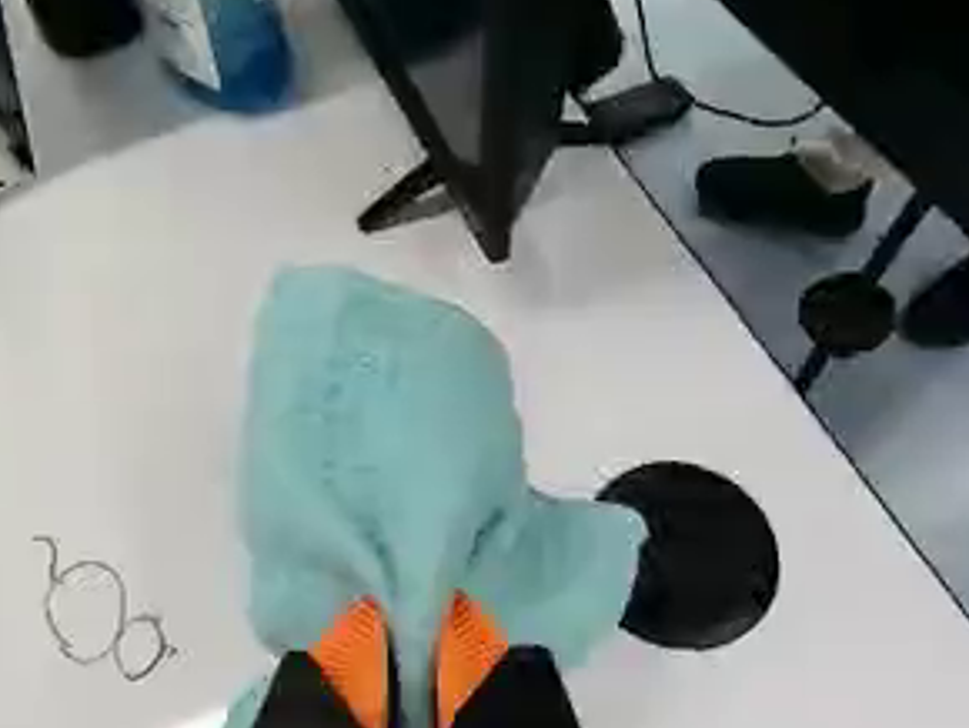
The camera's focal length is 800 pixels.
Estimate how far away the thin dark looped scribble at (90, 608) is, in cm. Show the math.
Real span ≈ 4.0 cm
Opposite edges: (54, 640), (123, 581)
Apparent span = √((123 − 54)² + (640 − 581)²) = 91 px
Depth = focal length × real span ÷ apparent span = 800 × 4.0 ÷ 91 = 35.2 cm
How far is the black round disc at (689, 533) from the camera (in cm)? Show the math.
Real span ≈ 8.9 cm
Opposite edges: (678, 461), (708, 649)
Apparent span = √((708 − 678)² + (649 − 461)²) = 190 px
Depth = focal length × real span ÷ apparent span = 800 × 8.9 ÷ 190 = 37.5 cm
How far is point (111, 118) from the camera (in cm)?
50.1
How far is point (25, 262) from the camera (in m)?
0.46
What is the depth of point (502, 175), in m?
0.35
